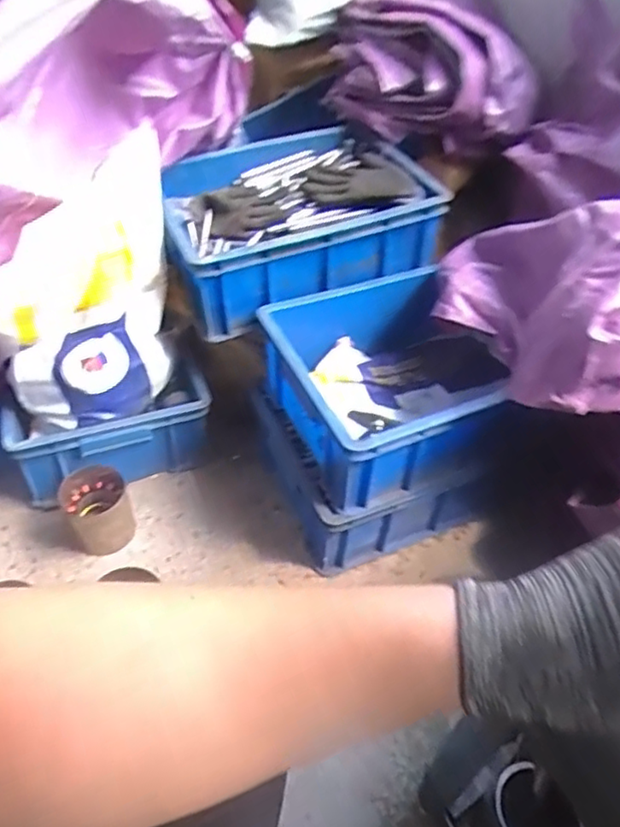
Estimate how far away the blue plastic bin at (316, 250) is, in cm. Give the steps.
Opposite edges: (170, 263), (424, 170)
True size ≈ 42.9 cm
Apparent size = √((424 − 170)² + (263 − 170)²) = 270 px
Focal length ≈ 630 px
Depth = focal length × true size / apparent size = 630 × 42.9 / 270 = 100.1 cm
